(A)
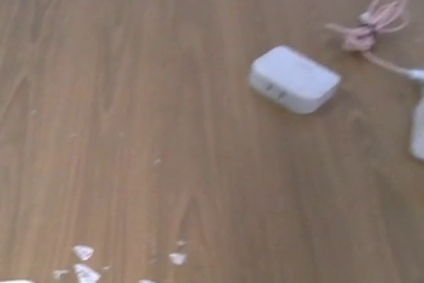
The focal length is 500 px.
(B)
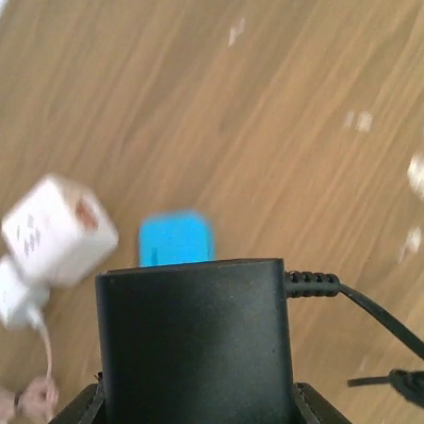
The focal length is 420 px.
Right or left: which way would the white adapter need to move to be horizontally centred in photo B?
right
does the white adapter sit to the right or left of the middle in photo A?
right
